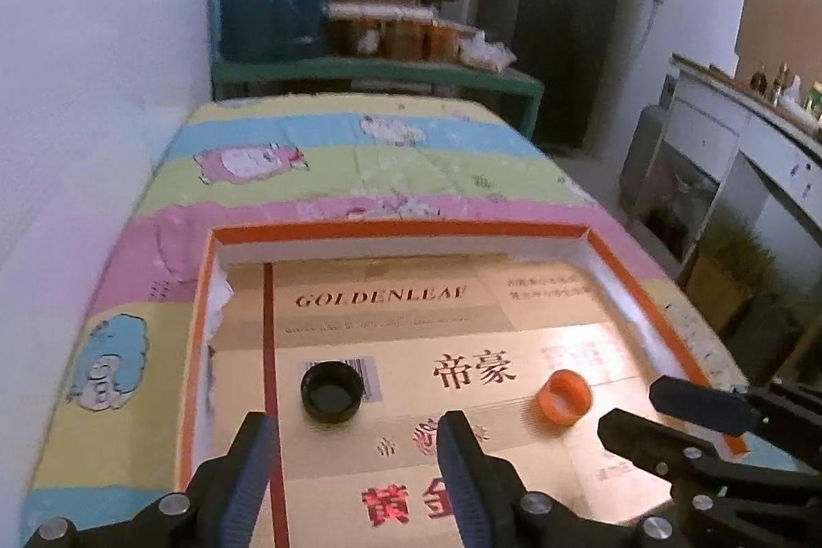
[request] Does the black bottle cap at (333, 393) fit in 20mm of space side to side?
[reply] No
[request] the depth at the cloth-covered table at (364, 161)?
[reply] Roughly 434mm from the viewpoint.
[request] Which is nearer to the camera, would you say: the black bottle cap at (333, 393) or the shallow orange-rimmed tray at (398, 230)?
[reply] The black bottle cap is the nearer one.
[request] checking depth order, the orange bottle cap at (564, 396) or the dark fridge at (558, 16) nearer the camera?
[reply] The orange bottle cap is nearer the lens.
